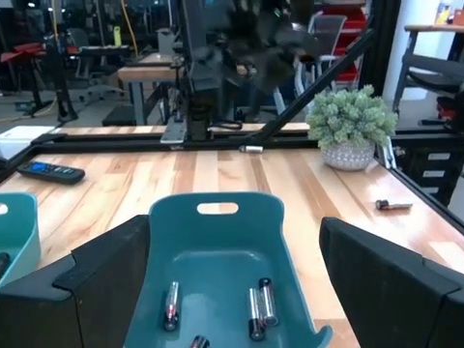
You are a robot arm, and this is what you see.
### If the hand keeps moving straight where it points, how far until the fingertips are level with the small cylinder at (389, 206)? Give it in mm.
I'd say 325 mm.

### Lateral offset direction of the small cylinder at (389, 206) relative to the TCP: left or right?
My answer: right.

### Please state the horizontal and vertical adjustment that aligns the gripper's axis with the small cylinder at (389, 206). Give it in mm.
Move 257 mm right and 144 mm down.

